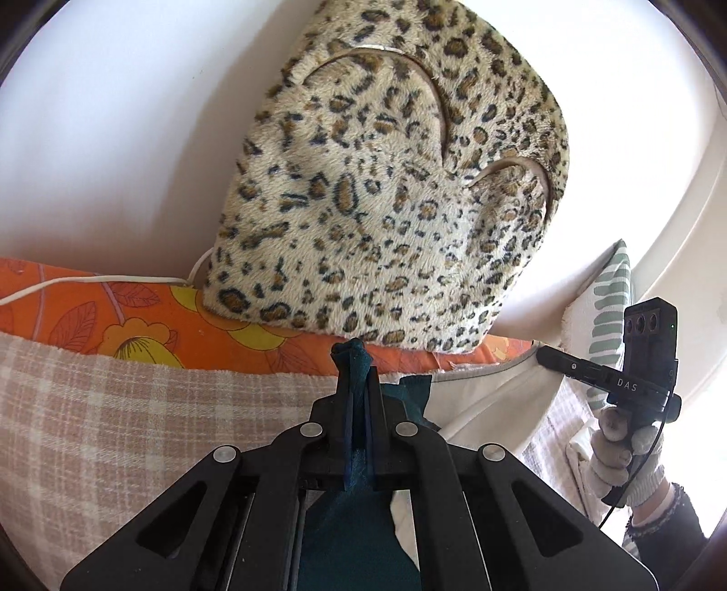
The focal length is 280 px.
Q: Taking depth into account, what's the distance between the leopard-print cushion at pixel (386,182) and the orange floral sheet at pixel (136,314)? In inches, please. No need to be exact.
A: approx 9 inches
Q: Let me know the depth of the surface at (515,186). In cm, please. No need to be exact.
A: Roughly 24 centimetres from the viewpoint.
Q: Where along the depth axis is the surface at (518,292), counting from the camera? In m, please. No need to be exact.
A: Close to 0.54 metres.
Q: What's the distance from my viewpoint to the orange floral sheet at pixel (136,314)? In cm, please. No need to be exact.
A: Close to 17 centimetres.
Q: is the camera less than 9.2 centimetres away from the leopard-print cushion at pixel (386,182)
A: No.
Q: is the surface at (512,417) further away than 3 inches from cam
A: Yes.
